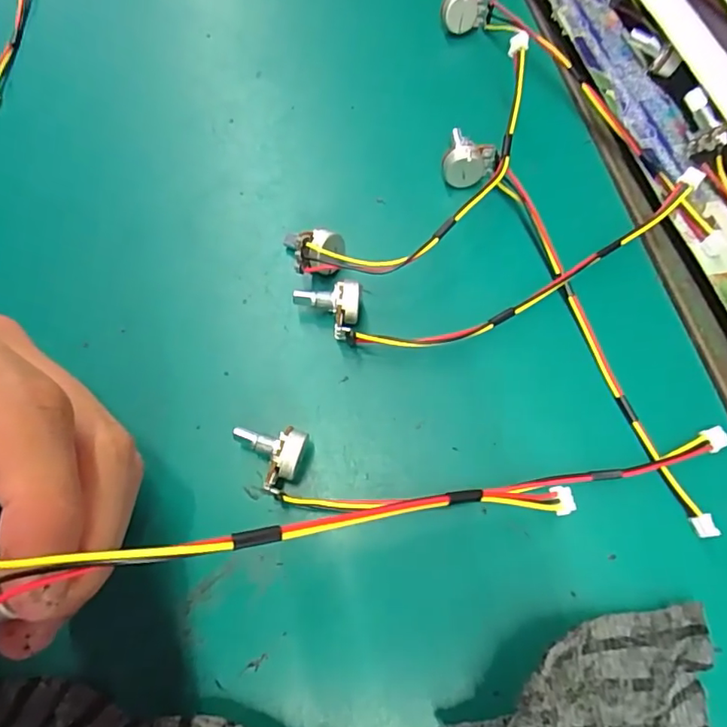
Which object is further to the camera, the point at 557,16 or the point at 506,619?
the point at 557,16

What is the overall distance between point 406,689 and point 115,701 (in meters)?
0.088

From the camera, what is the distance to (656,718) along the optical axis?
5.79 inches

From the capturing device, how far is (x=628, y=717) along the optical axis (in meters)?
0.147

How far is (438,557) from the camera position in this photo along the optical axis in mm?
174

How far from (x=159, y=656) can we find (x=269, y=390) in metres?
0.092

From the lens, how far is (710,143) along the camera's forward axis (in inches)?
8.11

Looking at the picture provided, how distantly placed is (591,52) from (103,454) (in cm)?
25.6

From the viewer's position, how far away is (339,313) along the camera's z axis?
7.45 inches

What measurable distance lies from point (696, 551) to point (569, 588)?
0.143 ft

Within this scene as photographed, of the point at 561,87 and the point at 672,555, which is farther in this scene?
the point at 561,87

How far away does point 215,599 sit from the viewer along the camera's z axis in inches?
6.66

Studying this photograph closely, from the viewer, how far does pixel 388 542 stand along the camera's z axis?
0.576ft

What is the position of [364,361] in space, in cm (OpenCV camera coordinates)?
(0.0, -0.1, 19.8)

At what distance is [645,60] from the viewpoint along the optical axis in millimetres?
235

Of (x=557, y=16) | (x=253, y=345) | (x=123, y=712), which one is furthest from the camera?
(x=557, y=16)

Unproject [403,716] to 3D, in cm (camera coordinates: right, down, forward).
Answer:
(1.2, 10.5, 15.8)

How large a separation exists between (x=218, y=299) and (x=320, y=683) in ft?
0.458

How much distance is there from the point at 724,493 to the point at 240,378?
0.171 meters

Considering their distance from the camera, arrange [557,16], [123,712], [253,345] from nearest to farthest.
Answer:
1. [123,712]
2. [253,345]
3. [557,16]

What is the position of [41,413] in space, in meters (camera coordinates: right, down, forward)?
(-0.070, 0.011, 0.114)

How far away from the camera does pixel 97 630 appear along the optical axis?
168 mm

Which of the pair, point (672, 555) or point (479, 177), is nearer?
point (672, 555)
